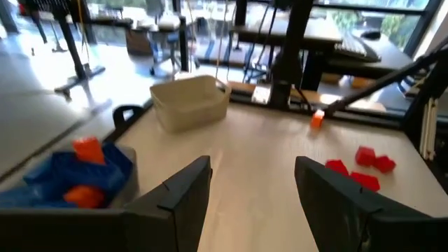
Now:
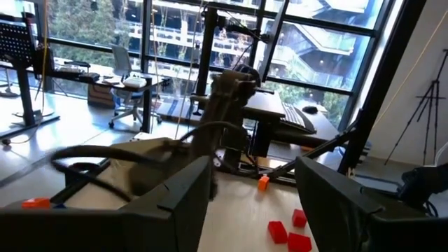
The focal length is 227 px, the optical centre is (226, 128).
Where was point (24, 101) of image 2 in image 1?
[73, 54]
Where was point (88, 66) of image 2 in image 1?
[121, 10]
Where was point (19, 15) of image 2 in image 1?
out of view
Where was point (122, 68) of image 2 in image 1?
[154, 9]
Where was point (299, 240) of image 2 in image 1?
[364, 179]
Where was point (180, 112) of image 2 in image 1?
[218, 54]
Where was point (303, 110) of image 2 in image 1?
[362, 36]
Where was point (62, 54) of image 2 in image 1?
[96, 1]
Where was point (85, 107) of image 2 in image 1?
[126, 56]
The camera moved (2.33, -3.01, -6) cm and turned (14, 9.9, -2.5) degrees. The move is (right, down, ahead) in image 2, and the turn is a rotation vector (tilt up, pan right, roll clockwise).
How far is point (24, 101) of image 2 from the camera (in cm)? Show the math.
Match in image 1: (73, 54)
Lens distortion: small
Corrected for the turn = (73, 54) rotated by (-14, -9.9, 2.5) degrees = (22, 98)
Disparity in y = 98 - 101 = -3 px, too small to triangulate
Depth: about 251.4 cm
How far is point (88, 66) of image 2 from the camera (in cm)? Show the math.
Match in image 1: (121, 10)
Lens distortion: small
Corrected for the turn = (121, 10) rotated by (-14, -9.9, 2.5) degrees = (86, 61)
Disparity in y = 61 - 66 = -5 px, too small to triangulate
Depth: about 235.4 cm
